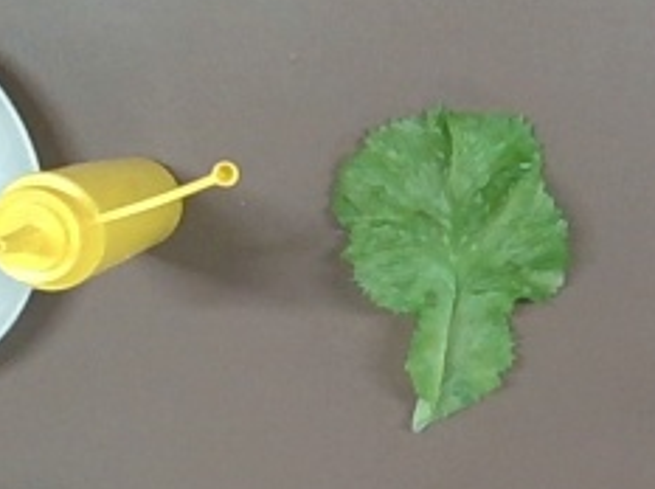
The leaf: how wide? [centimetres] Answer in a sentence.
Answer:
I'd estimate 10.9 cm.
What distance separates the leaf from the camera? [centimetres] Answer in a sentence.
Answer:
The depth is 55.8 cm.
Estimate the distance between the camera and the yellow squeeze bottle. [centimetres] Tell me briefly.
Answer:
Maybe 42.3 cm.
